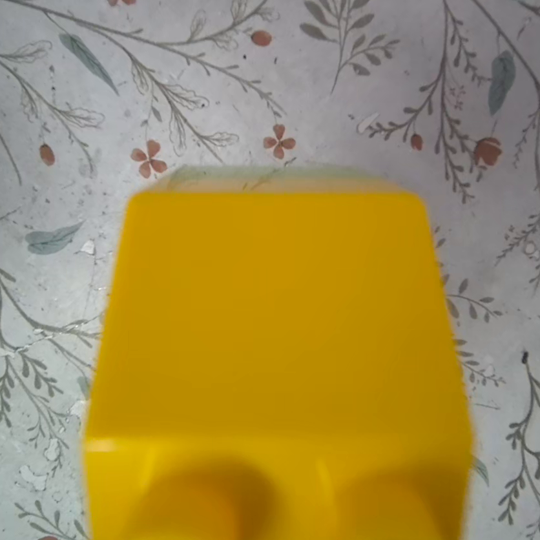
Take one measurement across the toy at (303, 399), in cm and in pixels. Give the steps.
Actual size ≈ 5.1 cm
Edge pixels: (92, 399), (465, 399)
Size in the image = 465 - 92 = 373 px
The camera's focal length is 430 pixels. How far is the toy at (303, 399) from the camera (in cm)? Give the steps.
Distance = focal length · actual size / size in the image = 430 · 5.1 / 373 = 5.9 cm
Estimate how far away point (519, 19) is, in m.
0.175
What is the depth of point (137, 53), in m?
0.175
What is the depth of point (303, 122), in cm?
18.1
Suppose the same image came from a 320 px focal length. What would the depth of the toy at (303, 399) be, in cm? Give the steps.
Distance = focal length · actual size / size in the image = 320 · 5.1 / 373 = 4.4 cm
